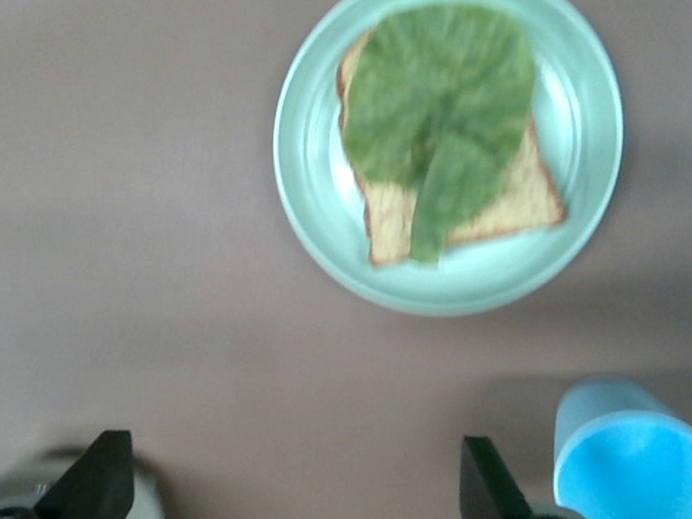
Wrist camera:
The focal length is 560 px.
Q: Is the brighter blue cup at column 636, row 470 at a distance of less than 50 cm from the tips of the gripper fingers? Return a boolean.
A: true
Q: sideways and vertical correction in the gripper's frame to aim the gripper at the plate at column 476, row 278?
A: right by 9.8 cm / up by 3.2 cm
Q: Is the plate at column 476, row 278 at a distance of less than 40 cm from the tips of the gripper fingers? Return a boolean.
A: true
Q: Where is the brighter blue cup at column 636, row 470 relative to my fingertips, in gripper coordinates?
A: right by 19.1 cm / down by 8.0 cm / forward by 15.8 cm
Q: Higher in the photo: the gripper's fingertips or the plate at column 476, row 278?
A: the plate at column 476, row 278
